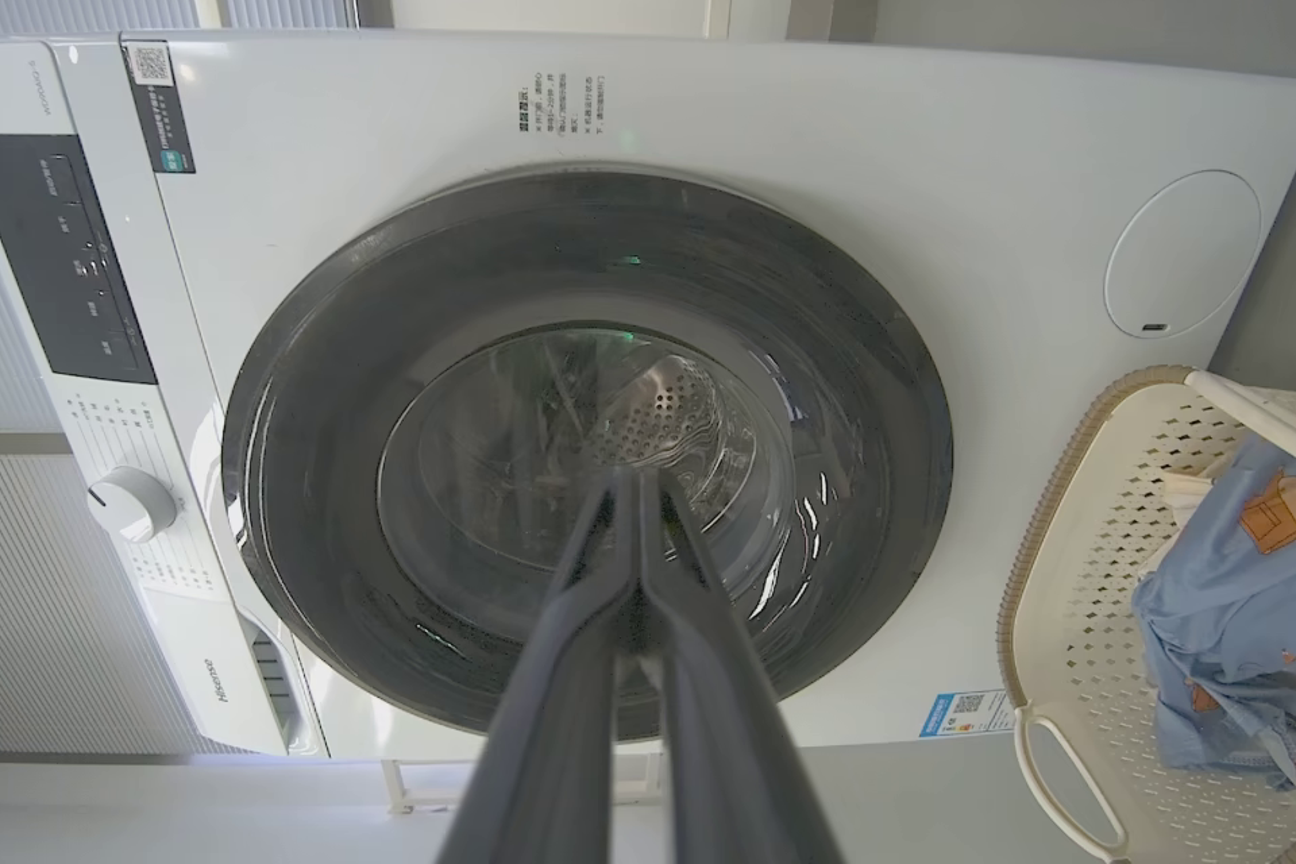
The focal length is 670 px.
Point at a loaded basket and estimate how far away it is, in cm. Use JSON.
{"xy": [1052, 540], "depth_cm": 45.8}
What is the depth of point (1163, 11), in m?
0.49
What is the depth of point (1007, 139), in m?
0.36
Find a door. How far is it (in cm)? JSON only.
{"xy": [323, 431], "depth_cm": 39.9}
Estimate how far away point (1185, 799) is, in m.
0.40
